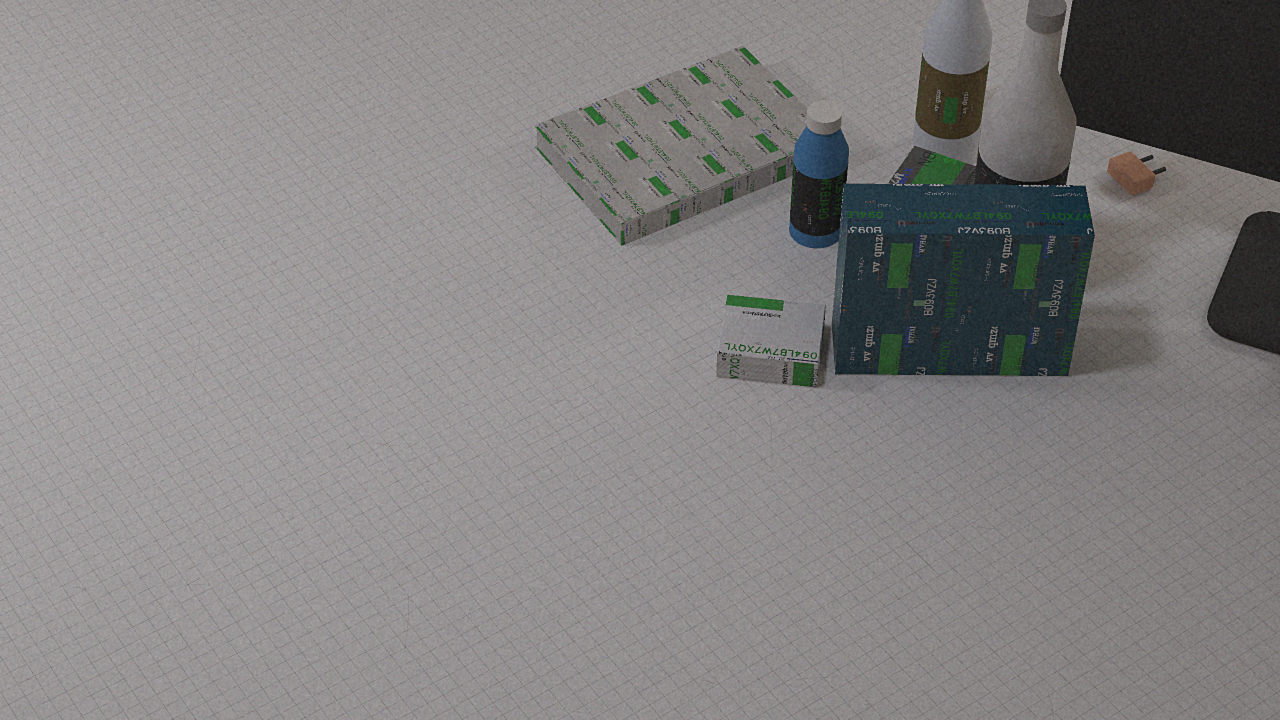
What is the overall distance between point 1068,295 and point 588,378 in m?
0.402

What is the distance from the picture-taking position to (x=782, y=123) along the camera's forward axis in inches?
86.36

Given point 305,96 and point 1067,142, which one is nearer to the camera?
point 1067,142

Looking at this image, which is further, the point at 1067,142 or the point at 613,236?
the point at 613,236

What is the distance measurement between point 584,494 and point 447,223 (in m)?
0.346

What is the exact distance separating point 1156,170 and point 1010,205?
0.316 metres

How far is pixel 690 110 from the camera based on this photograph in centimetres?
220.6

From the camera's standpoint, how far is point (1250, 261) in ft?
6.855

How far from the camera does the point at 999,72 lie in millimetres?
2289

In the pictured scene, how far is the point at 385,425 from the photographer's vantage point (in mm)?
1963

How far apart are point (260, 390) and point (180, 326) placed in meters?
0.108

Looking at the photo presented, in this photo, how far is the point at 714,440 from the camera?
6.405 ft

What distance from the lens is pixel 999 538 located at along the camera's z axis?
6.167 feet

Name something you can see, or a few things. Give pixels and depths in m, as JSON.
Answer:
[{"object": "box", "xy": [771, 340], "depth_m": 1.992}, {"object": "plug", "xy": [1133, 172], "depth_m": 2.161}]

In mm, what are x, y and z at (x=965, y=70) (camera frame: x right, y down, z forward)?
(287, -255, 2101)

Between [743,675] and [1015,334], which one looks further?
[1015,334]

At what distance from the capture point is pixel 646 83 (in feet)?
7.328

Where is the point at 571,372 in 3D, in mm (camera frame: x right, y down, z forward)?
(-58, 11, 2006)
